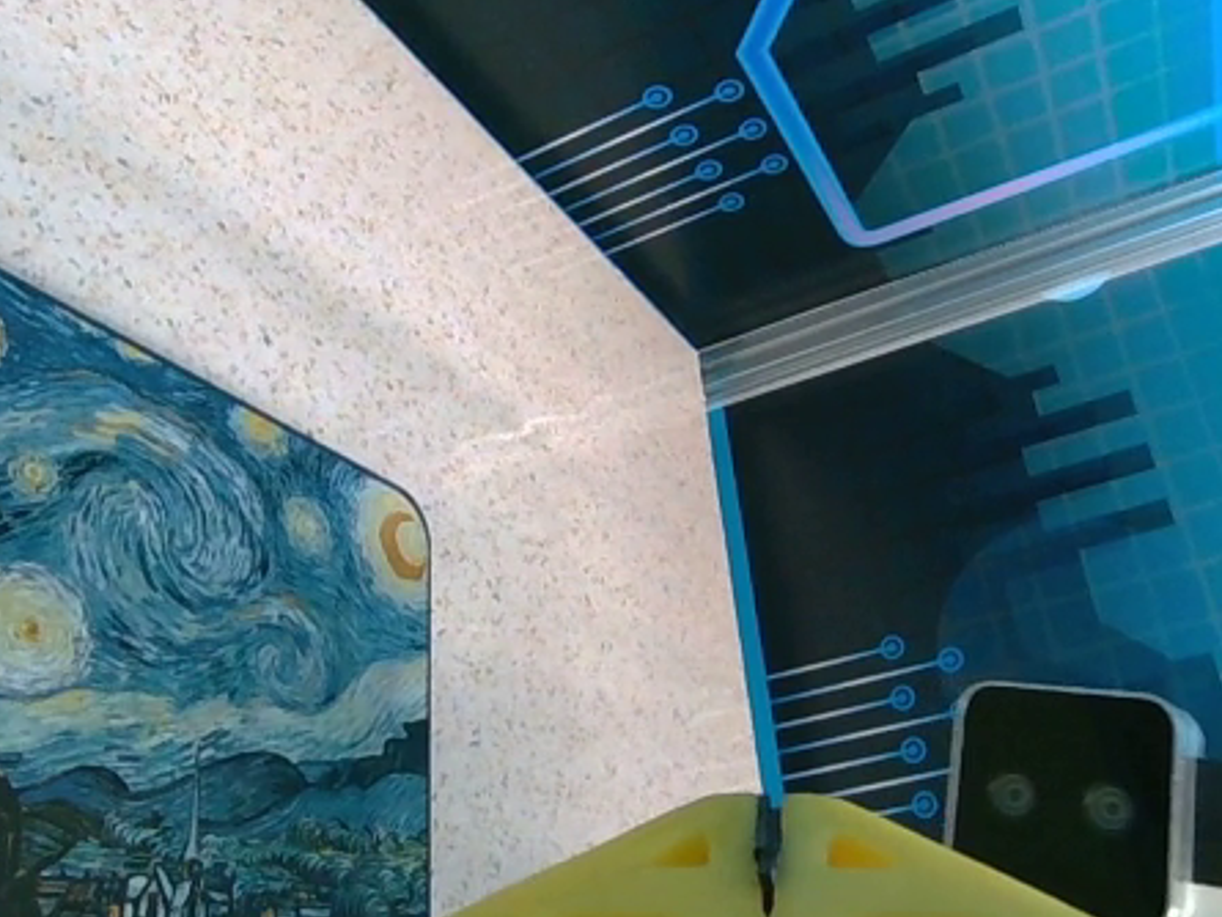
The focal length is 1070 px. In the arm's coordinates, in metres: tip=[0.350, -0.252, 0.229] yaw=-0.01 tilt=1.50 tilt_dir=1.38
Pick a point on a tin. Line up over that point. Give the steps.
Tin: at (124, 687)
Going straight down, the gripper lands: left of the image
Error right in the image ~ 0.019 m
Error up in the image ~ 0.078 m
Image right, in the arm's axes = (cos(yaw), sin(yaw)) = (cos(-0.01), sin(-0.01)) = (1.000, -0.010)
Image up, in the arm's axes = (-sin(yaw), cos(yaw)) = (0.010, 1.000)
Move = error right * image right + error up * image up = 0.019 * (1.000, -0.010) + 0.078 * (0.010, 1.000) = (0.020, 0.078) m
New position = tip + move = (0.350, -0.252) + (0.020, 0.078) = (0.370, -0.174) m
Distance to move = sqrt(0.020**2 + 0.078**2) = 0.081 m
Already lined up (within 0.02 m)? 0.081 >= 0.02, so no
